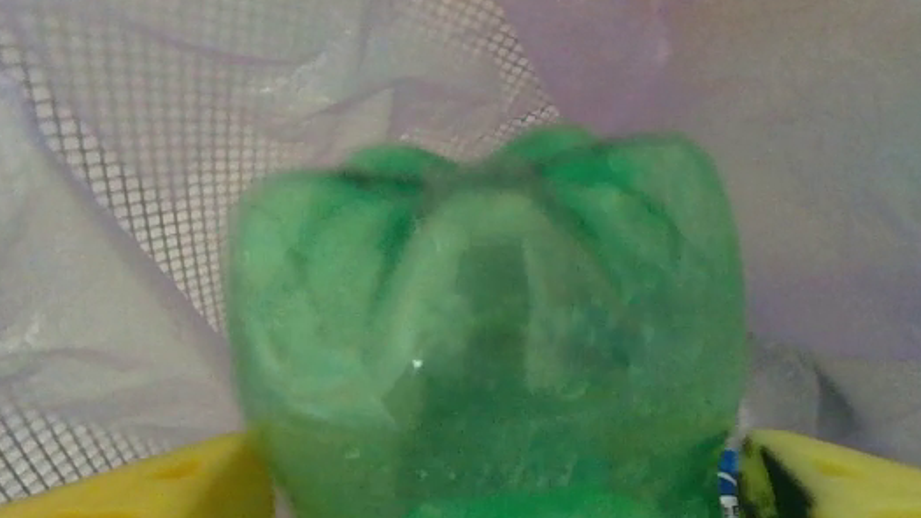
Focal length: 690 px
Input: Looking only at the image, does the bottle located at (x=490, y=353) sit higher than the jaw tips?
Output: Yes
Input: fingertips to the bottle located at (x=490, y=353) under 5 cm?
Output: Yes
